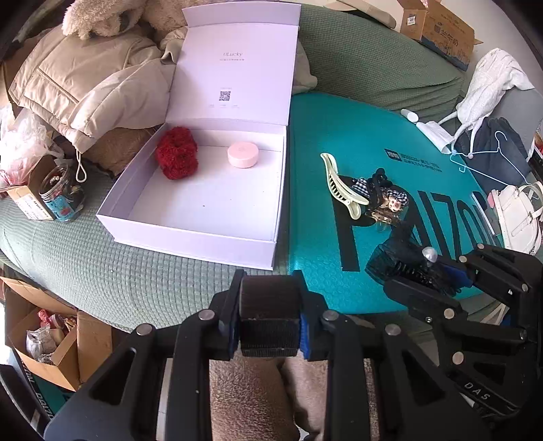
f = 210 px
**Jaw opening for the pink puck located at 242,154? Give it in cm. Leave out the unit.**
5.1

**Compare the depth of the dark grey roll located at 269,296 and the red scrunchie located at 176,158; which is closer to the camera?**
dark grey roll

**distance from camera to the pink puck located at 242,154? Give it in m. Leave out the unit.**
0.324

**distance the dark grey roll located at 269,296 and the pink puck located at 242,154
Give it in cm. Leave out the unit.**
27.5

